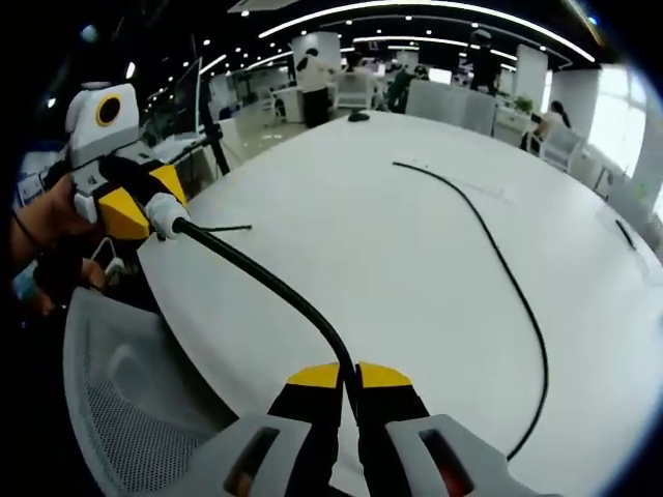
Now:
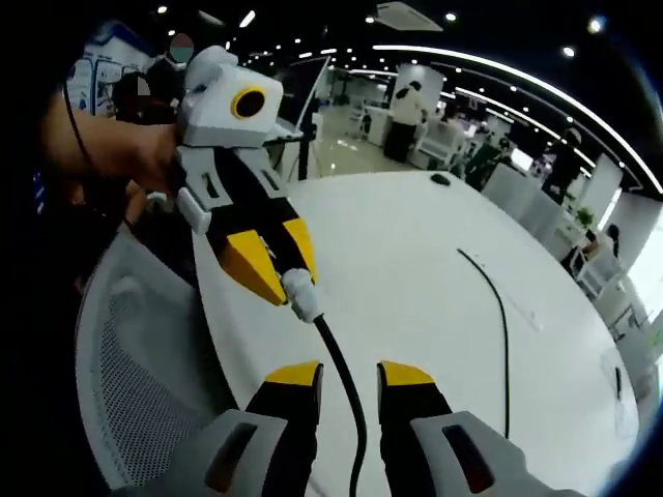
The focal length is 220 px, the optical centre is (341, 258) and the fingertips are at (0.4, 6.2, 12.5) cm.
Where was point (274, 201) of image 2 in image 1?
[144, 165]
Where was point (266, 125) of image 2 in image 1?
[132, 121]
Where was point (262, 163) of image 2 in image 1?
[138, 149]
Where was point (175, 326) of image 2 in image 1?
[151, 356]
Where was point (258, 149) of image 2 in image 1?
[134, 143]
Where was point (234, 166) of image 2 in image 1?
[112, 161]
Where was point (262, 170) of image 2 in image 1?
[137, 153]
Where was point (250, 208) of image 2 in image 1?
[123, 178]
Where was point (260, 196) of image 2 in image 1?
[132, 167]
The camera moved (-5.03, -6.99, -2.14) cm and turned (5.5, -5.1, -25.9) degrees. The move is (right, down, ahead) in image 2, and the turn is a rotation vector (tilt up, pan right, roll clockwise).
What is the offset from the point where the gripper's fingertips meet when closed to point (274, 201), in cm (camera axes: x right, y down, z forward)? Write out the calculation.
Same point in image 1: (144, 165)
Lens distortion: too large to triangulate
Depth by eye ≈ 13.4 cm
Right of the camera ≈ -4.3 cm
Down from the camera ≈ -3.7 cm
From the fingertips = (right, down, depth) - fingertips = (-4.3, -3.7, 13.4) - (0.4, 6.2, 12.5) = (-4.7, -9.9, 0.9) cm
Would the fingertips close on that exact spot? no
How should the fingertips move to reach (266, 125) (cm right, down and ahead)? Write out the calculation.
Same point in image 1: (132, 121)
Lens distortion: too large to triangulate
Depth by eye ≈ 13.3 cm
Right of the camera ≈ -5.5 cm
Down from the camera ≈ -9.7 cm
From the fingertips = (right, down, depth) - fingertips = (-5.5, -9.7, 13.3) - (0.4, 6.2, 12.5) = (-5.9, -15.9, 0.8) cm
Would the fingertips close on that exact spot? no
